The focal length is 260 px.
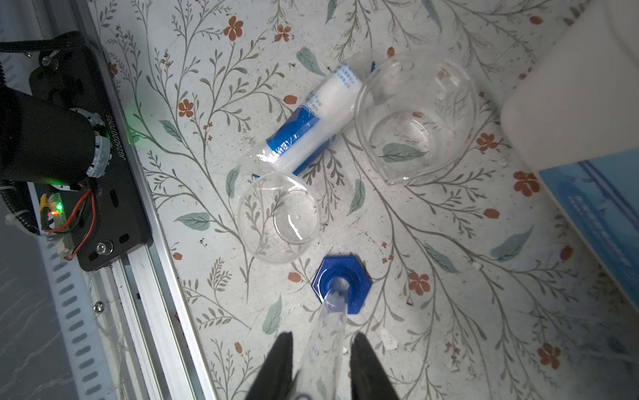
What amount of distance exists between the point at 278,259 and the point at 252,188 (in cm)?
5.8

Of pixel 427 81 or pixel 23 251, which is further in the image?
pixel 23 251

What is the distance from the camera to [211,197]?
0.220m

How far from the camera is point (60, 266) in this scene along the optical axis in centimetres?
24.7

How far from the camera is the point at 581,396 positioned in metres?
0.160

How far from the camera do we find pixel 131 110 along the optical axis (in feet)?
0.797

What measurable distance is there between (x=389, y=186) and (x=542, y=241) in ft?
0.344

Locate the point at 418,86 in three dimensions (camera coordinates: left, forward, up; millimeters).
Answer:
(-74, 191, 79)

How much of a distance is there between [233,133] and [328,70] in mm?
92

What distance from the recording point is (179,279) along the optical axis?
222mm

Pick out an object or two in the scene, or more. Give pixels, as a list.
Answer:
- small clear beaker (280,217)
- measuring cylinder (331,321)
- larger beaker (417,117)

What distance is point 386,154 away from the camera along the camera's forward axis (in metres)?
0.193

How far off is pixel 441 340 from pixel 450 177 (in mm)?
106

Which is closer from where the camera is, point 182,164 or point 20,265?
point 182,164

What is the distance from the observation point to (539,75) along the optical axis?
123 mm

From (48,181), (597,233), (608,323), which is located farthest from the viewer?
(48,181)

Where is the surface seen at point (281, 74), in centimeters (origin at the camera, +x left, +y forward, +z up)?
(3.1, 21.4, 9.7)

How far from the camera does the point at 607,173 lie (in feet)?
0.364
